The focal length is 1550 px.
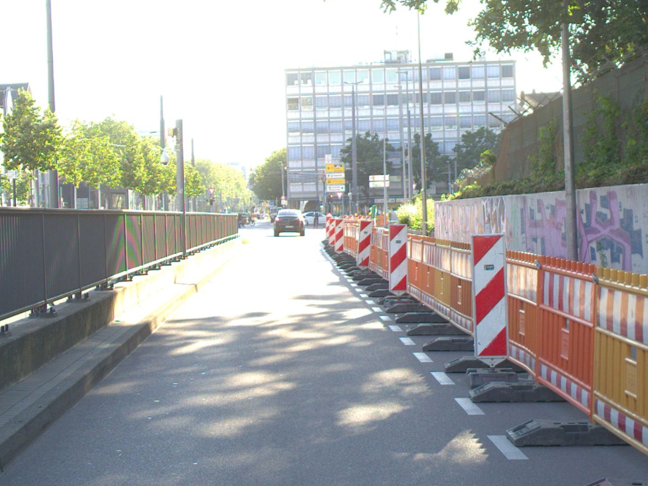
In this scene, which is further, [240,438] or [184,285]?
[184,285]

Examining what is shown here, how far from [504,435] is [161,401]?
121 inches

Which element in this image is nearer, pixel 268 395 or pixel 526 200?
pixel 268 395

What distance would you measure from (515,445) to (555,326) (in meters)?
2.19

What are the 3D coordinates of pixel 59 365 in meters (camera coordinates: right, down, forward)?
(-2.30, 1.06, 13.44)

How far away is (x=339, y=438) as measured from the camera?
1030 cm

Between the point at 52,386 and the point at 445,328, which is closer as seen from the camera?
the point at 52,386

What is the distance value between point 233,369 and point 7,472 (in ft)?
19.8

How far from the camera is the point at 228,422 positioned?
11077 millimetres

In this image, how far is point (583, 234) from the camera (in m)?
24.6

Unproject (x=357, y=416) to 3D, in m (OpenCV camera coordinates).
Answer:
(0.24, 1.26, 11.36)

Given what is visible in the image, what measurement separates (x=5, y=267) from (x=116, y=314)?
18.3 feet

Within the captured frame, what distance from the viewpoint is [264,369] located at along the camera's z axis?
1471cm

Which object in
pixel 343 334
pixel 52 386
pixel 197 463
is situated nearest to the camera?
pixel 197 463

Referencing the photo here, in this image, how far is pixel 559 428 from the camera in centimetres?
986

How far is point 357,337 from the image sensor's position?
18433 millimetres

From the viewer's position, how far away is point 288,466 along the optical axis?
9150 millimetres

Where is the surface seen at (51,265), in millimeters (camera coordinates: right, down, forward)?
(-2528, 205, 14351)

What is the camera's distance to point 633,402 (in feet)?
29.8

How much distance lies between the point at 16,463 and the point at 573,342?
4.23m

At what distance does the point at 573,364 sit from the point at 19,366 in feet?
13.4

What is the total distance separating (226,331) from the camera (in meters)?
19.5

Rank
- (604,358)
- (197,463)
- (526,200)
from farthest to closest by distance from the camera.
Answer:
(526,200)
(604,358)
(197,463)
